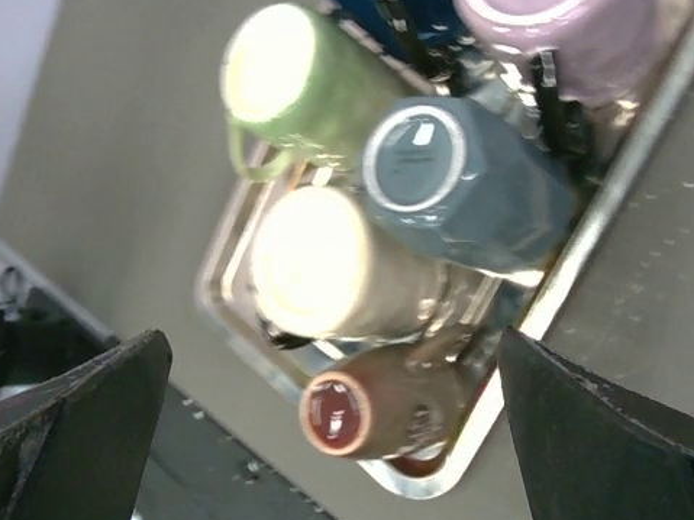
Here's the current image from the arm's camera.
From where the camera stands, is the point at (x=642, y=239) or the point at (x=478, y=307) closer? The point at (x=642, y=239).
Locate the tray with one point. (x=638, y=160)
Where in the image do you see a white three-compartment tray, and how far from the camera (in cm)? I don't see the white three-compartment tray anywhere in the frame.
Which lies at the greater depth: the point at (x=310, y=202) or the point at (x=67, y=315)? The point at (x=67, y=315).
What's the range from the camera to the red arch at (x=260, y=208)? I don't see any red arch in this image.
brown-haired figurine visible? No.
